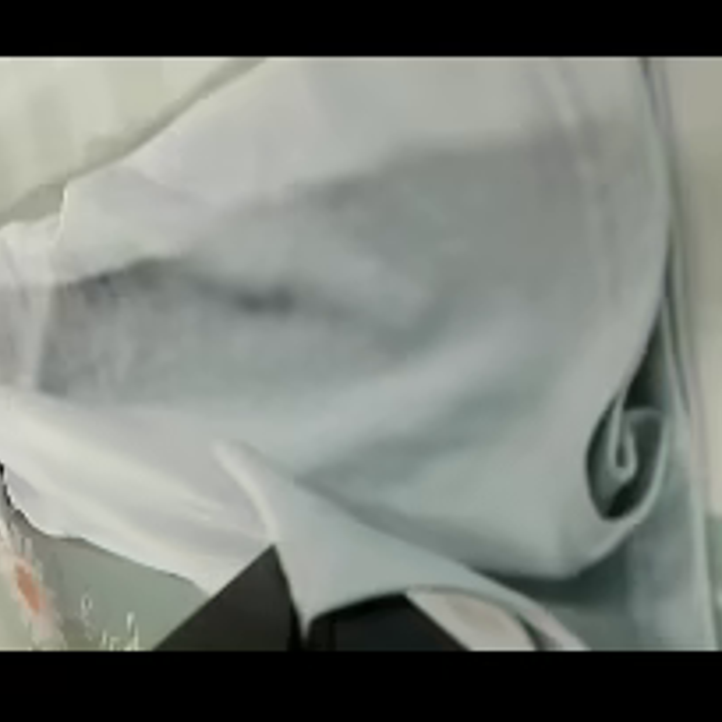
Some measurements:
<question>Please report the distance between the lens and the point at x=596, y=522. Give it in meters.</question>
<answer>0.207</answer>
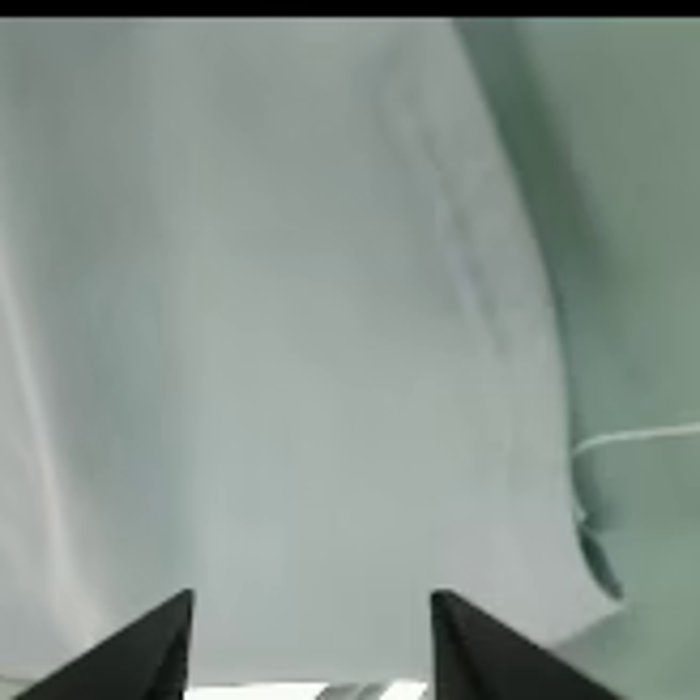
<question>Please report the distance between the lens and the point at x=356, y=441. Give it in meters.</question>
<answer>0.256</answer>
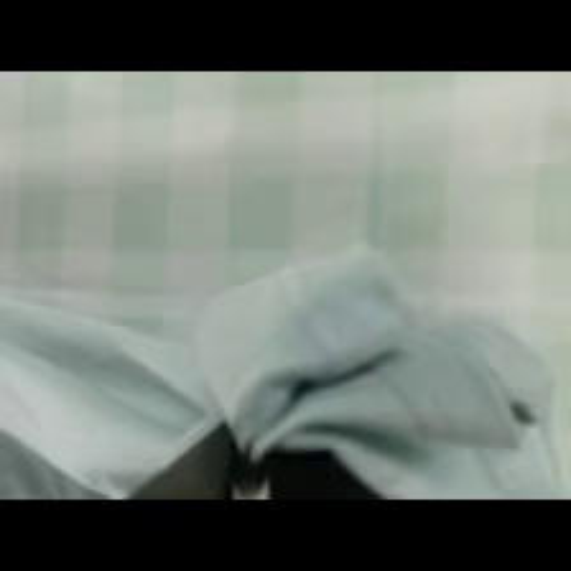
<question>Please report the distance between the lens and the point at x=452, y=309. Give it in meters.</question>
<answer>0.287</answer>
